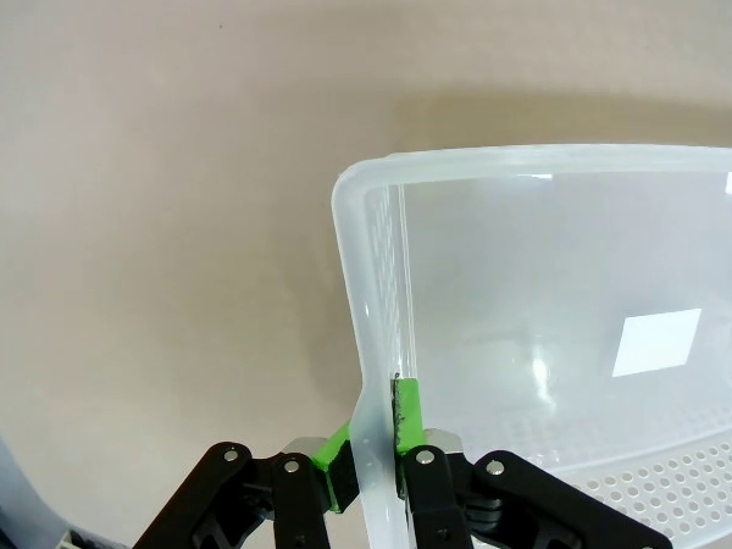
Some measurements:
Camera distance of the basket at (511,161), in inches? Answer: 4.1 inches
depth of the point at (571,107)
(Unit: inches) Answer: 6.3 inches
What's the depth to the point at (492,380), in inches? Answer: 8.5 inches
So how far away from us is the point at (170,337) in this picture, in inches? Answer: 9.2 inches
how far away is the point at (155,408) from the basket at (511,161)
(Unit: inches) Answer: 10.2 inches
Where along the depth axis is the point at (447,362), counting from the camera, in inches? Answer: 8.5 inches
